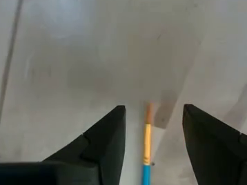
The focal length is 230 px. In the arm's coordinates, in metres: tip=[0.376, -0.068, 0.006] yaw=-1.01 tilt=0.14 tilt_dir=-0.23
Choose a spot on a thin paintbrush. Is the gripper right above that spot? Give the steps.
Thin paintbrush: pixel (147, 155)
Going straight down, the gripper lands at: (154, 107)
Offset right in the picture ≈ -0.003 m
Offset up in the picture ≈ -0.030 m
Picture right, in the arm's axes = (cos(yaw), sin(yaw)) = (cos(-1.01), sin(-1.01)) = (0.532, -0.847)
Picture up, in the arm's axes = (-sin(yaw), cos(yaw)) = (0.847, 0.532)
Move = offset right × picture right + offset up × picture up = -0.003 × (0.532, -0.847) + (-0.030) × (0.847, 0.532) = (-0.027, -0.013) m
New position = tip + move = (0.376, -0.068) + (-0.027, -0.013) = (0.349, -0.081) m
Distance to move = √((-0.027)² + (-0.013)²) = 0.030 m
Lined up (within 0.02 m)? 0.030 ≥ 0.02, so no
